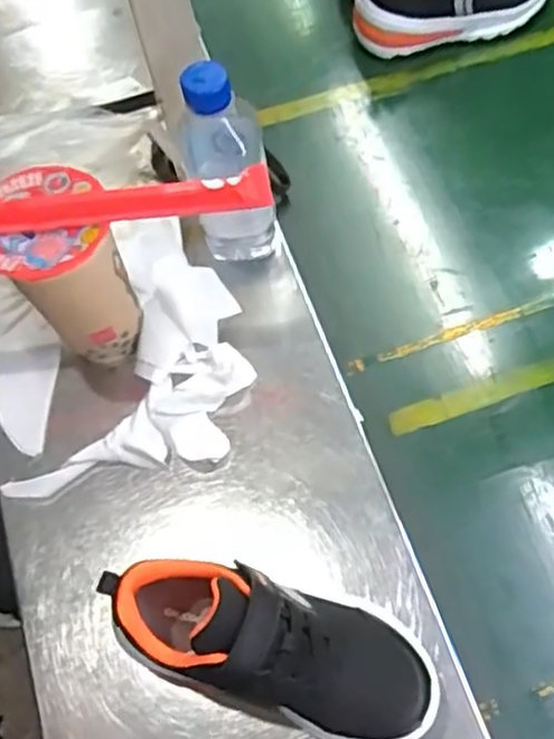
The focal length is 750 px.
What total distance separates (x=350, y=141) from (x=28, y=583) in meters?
0.477

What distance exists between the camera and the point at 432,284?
639mm

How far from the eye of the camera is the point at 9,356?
617 millimetres

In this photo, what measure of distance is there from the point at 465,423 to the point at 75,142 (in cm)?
38.2

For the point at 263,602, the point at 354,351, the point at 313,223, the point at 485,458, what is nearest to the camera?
the point at 263,602

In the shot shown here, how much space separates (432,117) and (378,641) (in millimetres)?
509

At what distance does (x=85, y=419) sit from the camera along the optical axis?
58.6 centimetres

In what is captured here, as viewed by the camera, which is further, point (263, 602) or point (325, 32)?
point (325, 32)

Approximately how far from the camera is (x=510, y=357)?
598mm

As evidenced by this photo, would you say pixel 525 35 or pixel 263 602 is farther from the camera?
pixel 525 35

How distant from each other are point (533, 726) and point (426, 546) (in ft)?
0.454

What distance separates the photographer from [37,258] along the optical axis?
1.621 feet

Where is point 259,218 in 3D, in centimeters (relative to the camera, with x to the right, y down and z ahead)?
(-1.2, -11.5, 59.9)

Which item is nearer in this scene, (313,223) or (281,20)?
(313,223)

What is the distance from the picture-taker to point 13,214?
50.2 cm

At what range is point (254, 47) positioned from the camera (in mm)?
823

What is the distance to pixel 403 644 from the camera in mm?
441

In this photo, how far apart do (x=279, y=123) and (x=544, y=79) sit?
0.261 m

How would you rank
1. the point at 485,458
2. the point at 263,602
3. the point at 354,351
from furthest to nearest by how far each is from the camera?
the point at 354,351 > the point at 485,458 > the point at 263,602

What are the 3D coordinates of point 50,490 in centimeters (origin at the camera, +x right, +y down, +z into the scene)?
(-16.2, 8.9, 55.5)

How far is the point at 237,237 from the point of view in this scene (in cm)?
60.9

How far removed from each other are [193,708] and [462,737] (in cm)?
17.4

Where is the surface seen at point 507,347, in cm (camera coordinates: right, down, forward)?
(18.9, -1.7, 60.3)
